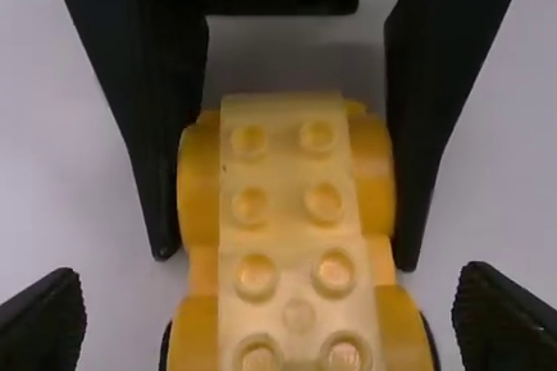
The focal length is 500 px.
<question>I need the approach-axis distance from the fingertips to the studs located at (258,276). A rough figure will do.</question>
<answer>0.01m</answer>
